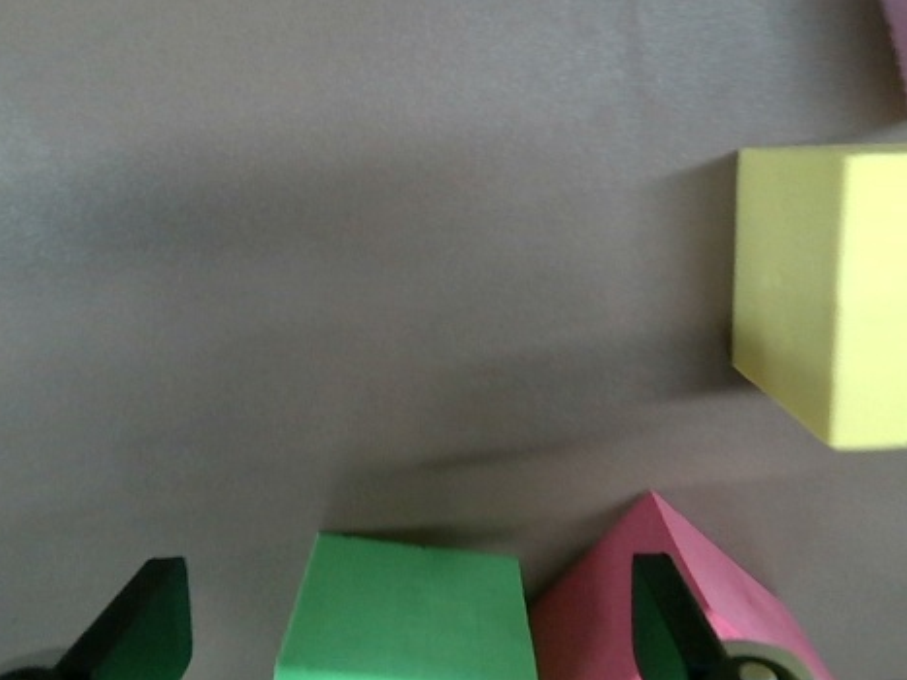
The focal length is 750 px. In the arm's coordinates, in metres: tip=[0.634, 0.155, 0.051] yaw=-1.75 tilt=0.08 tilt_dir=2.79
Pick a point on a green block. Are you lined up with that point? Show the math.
Green block: at (406, 659)
Going straight down, the gripper lands at: (424, 463)
Error right in the picture ≈ -0.003 m
Error up in the picture ≈ -0.029 m
Picture right, in the arm's axes = (cos(yaw), sin(yaw)) = (cos(-1.75), sin(-1.75)) = (-0.178, -0.984)
Picture up, in the arm's axes = (-sin(yaw), cos(yaw)) = (0.984, -0.178)
Move = error right × picture right + error up × picture up = -0.003 × (-0.178, -0.984) + (-0.029) × (0.984, -0.178) = (-0.028, 0.008) m
New position = tip + move = (0.634, 0.155) + (-0.028, 0.008) = (0.606, 0.163) m
Length of the move = √((-0.028)² + 0.008²) = 0.029 m
Lined up (within 0.02 m)? 0.029 ≥ 0.02, so no
